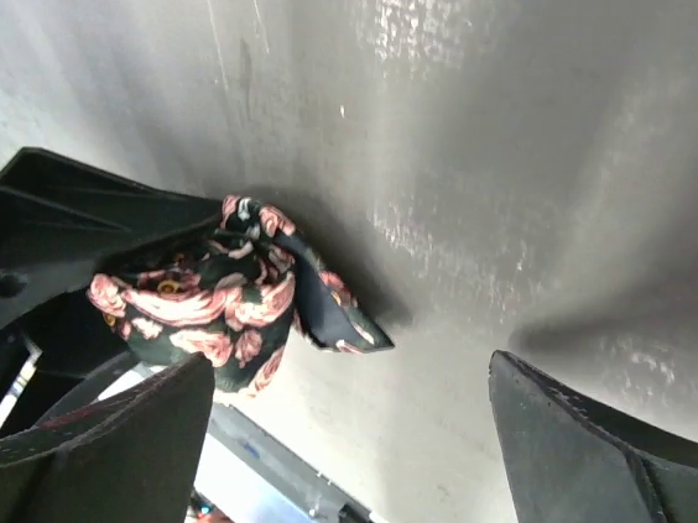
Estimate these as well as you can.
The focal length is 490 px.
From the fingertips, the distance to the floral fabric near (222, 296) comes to 5.5 centimetres.
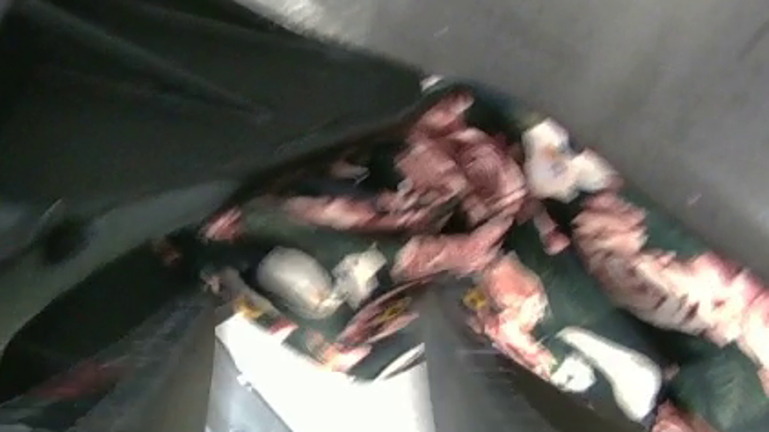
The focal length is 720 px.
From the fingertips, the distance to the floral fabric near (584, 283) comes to 5.3 centimetres.
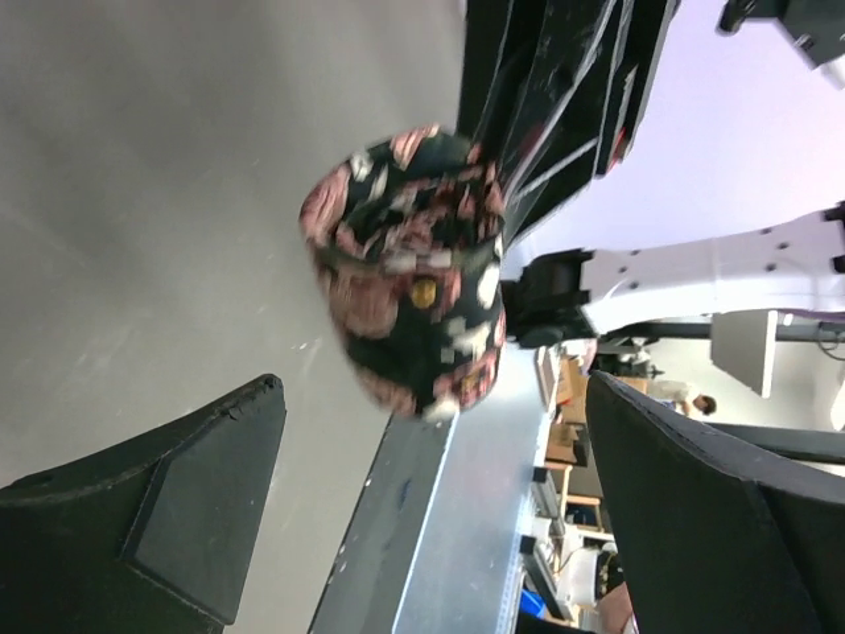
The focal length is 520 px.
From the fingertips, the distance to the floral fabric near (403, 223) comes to 6.4 centimetres.
